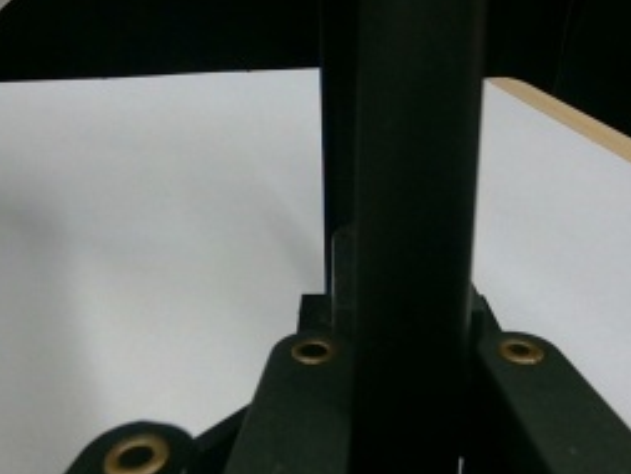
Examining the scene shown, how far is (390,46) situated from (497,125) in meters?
0.439

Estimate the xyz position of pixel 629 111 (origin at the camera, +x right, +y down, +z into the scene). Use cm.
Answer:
(85.9, -34.5, 143.1)

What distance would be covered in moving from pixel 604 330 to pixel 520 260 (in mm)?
60

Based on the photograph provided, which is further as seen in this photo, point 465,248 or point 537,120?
point 537,120

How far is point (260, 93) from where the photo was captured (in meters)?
0.469

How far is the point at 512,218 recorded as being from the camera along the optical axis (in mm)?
340

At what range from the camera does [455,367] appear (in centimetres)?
6.4

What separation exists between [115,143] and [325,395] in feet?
1.137

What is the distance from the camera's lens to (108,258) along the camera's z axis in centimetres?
27.6

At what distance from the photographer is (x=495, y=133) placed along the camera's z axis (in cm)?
44.8

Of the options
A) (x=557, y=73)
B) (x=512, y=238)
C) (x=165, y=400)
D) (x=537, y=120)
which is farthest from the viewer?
(x=557, y=73)

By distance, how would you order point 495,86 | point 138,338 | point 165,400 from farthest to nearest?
point 495,86 → point 138,338 → point 165,400

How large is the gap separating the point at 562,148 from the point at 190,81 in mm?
321

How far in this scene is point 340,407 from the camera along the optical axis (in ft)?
0.211

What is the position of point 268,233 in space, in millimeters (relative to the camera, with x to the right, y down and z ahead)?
(-26, -2, 306)

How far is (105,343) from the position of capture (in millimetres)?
231

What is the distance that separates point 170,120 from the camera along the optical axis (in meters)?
0.411

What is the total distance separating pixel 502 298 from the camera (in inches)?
10.87

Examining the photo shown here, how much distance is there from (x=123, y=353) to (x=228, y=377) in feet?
0.149

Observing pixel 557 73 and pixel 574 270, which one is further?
pixel 557 73

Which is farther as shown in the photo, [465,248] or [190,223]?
[190,223]

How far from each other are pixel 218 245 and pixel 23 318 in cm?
9.6

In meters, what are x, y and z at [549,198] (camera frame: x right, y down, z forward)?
(0.162, -0.027, 0.367)
